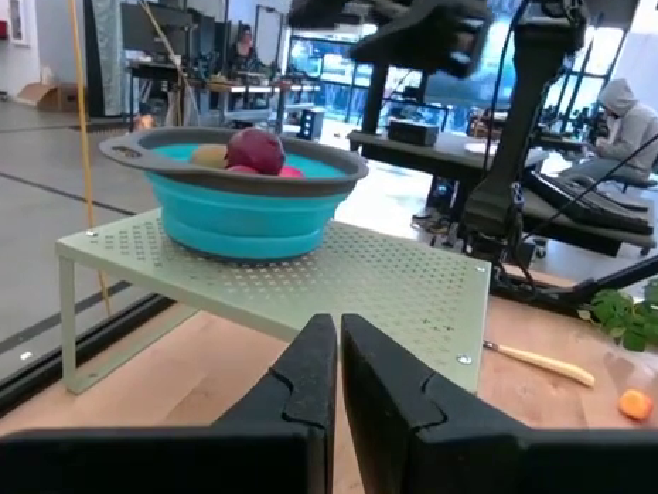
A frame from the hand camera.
| depth reading for the stand at 303,279 | 34.7cm |
| camera range to the surface at 170,200 | 32.5cm |
| camera-to-surface at 104,179 distance | 380.4cm |
| camera range to the surface at 394,132 | 130.0cm |
| more distant: the surface at 466,361 or the surface at 3,282 | The surface at 3,282 |
| the surface at 54,360 depth value | 41.0cm |
| distance from camera to the surface at 94,130 | 514.4cm |
| Distance (the surface at 170,200, the stand at 303,279) | 11.4cm |
